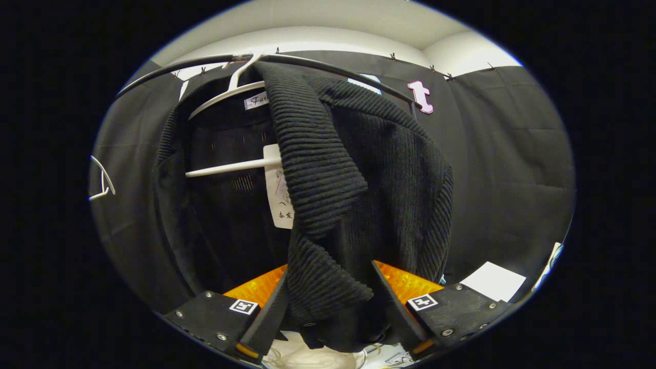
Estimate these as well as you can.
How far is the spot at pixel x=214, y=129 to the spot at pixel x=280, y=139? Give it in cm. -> 13.4 cm
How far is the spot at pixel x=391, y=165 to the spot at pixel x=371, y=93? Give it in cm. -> 7.5 cm
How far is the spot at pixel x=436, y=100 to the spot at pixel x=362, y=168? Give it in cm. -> 119.2 cm
